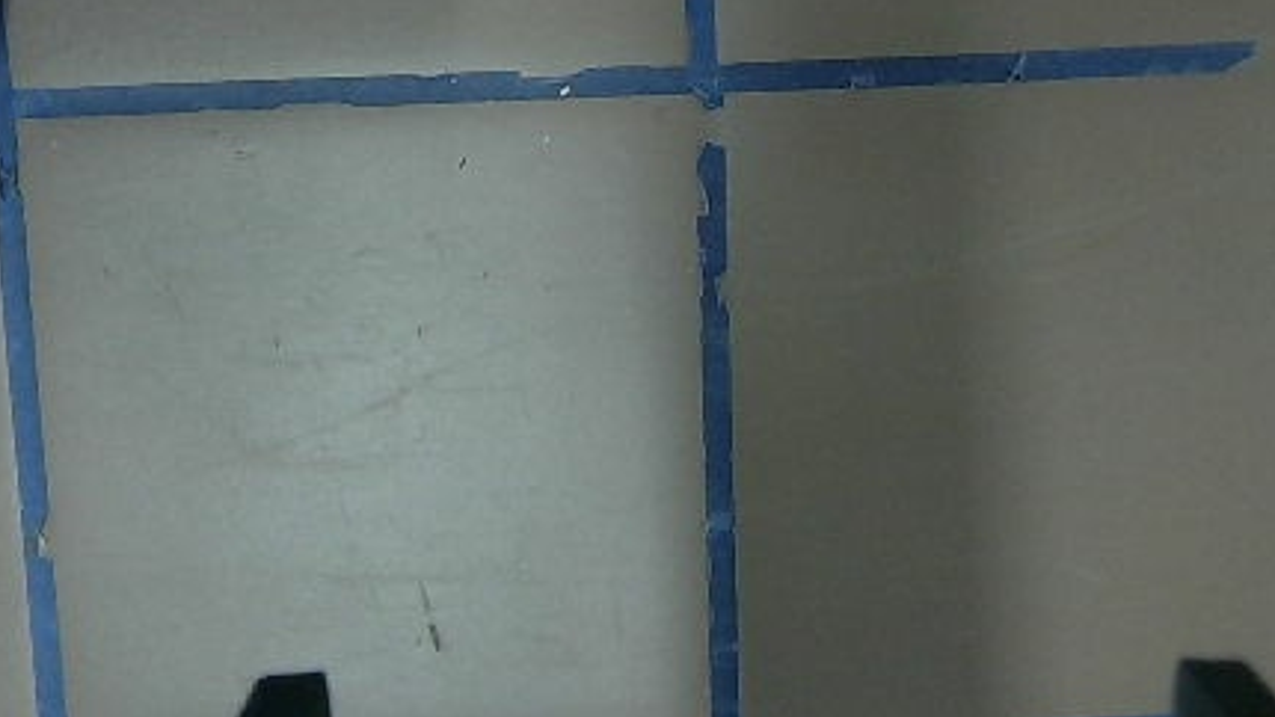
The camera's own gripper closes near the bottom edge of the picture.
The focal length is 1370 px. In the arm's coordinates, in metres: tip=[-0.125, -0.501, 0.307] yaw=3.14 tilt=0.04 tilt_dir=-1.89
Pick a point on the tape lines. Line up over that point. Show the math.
Tape lines: pixel (692, 84)
Spot straight below the gripper: (666, 302)
Error right in the image ≈ 0.010 m
Error up in the image ≈ 0.075 m
Image right, in the arm's axes = (cos(yaw), sin(yaw)) = (cos(3.14), sin(3.14)) = (-1.000, 0.002)
Image up, in the arm's axes = (-sin(yaw), cos(yaw)) = (-0.002, -1.000)
Move = error right × image right + error up × image up = 0.010 × (-1.000, 0.002) + 0.075 × (-0.002, -1.000) = (-0.010, -0.075) m
Goal = tip + move = (-0.125, -0.501) + (-0.010, -0.075) = (-0.135, -0.576) m
Length of the move = √((-0.010)² + (-0.075)²) = 0.076 m
Lined up before moving (within 0.02 m)? 0.076 ≥ 0.02, so no
